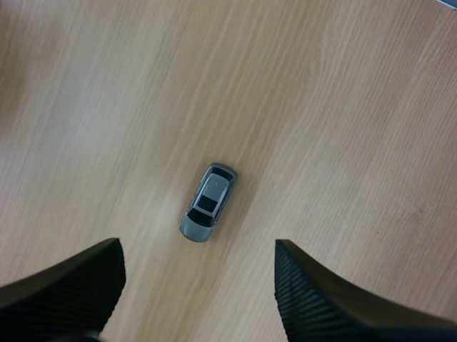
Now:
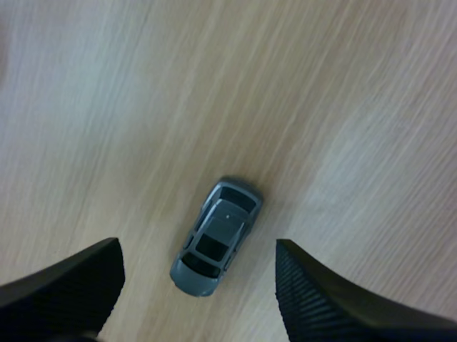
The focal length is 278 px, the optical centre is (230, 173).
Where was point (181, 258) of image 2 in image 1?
[187, 214]
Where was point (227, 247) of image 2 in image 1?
[216, 202]
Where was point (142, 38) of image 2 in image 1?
[165, 83]
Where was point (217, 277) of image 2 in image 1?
[210, 226]
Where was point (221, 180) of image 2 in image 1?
[211, 164]
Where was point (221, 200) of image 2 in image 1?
[212, 174]
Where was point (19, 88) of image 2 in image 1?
[88, 112]
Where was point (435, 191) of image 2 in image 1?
[339, 169]
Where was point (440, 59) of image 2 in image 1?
[330, 94]
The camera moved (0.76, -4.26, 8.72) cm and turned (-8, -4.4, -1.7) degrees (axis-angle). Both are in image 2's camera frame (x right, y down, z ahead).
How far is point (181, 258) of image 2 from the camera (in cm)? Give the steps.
In image 1: (187, 214)
Lens distortion: small
Without the rotation = (187, 214) rotated by (8, 4.4, 1.7) degrees = (208, 174)
Disparity in y = 174 - 258 = -84 px
Pixels from centre = 174 - 173 = 1 px
Depth = (focal length * move down - pixels from centre * move ahead) / disparity = (278 * (-4.26) - 1 * 8.72) / (-84) = (-1184.28 - 8.72) / (-84) = -1193 / (-84) = 14.2 cm
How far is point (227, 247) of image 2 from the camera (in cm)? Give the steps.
In image 1: (216, 202)
Lens distortion: small
Without the rotation = (216, 202) rotated by (8, 4.4, 1.7) degrees = (237, 163)
Disparity in y = 163 - 247 = -84 px
Pixels from centre = 163 - 173 = -10 px
Depth = (focal length * move down - pixels from centre * move ahead) / disparity = (278 * (-4.26) - (-10) * 8.72) / (-84) = (-1184.28 - (-87.2)) / (-84) = -1097.08 / (-84) = 13.1 cm
